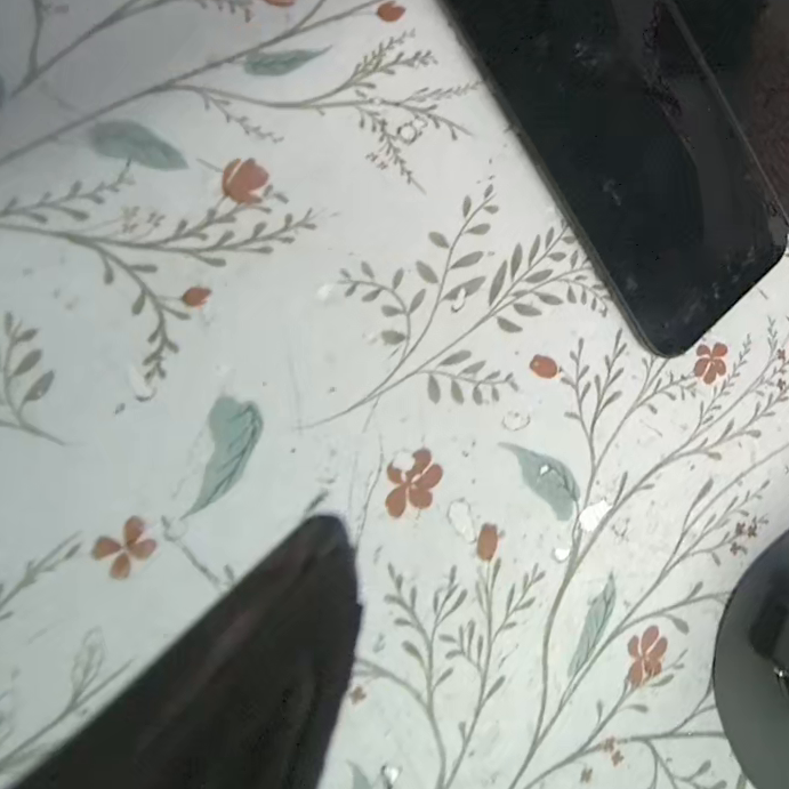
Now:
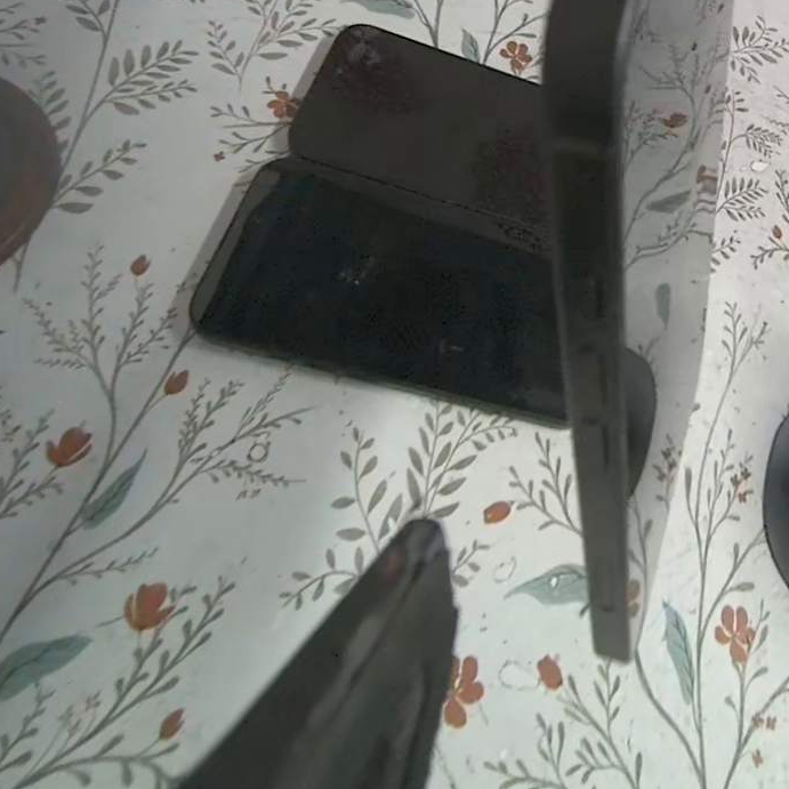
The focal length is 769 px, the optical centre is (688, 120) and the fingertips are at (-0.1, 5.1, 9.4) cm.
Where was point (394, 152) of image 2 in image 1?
out of view
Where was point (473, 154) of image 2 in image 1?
[757, 43]
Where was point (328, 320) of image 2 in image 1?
[537, 73]
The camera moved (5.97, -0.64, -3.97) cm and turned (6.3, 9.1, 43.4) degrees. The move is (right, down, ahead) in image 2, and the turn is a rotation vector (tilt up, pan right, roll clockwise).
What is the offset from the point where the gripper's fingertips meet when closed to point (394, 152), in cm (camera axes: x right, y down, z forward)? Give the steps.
In image 1: out of view, so can't triangulate
Depth by eye ≈ 32.4 cm
Right of the camera = (x − centre x) × depth / focal length = (394 − 688) × 32.4 / 769 = -12.4 cm
Down from the camera = (y − centre y) × depth / focal length = (152 − 120) × 32.4 / 769 = 1.3 cm
From the fingertips = (right, down, depth) − fingertips = (-12.4, 1.3, 32.4) − (-0.1, 5.1, 9.4) = (-12.3, -3.8, 23.0) cm
Between the fingers? no
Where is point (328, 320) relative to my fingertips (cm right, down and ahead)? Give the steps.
In image 1: (537, 73)
Lens distortion: small
Without the rotation = (537, 73) rotated by (-6.3, -9.1, -43.4) degrees = (456, 318)
Parallax in x = 456 − 328 = 128 px
Pixels from centre = 456 − 688 = -232 px
Depth = (focal length × move right − pixels from centre × move ahead) / parallax = (769 × 5.97 − (-232) × (-3.97)) / 128 = (4590.93 − 921.04) / 128 = 3669.89 / 128 = 28.7 cm
Right of the camera ≈ -13.4 cm
Down from the camera ≈ 7.0 cm
From the fingertips = (right, down, depth) − fingertips = (-13.4, 7.0, 28.7) − (-0.1, 5.1, 9.4) = (-13.3, 1.9, 19.3) cm
Between the fingers? no
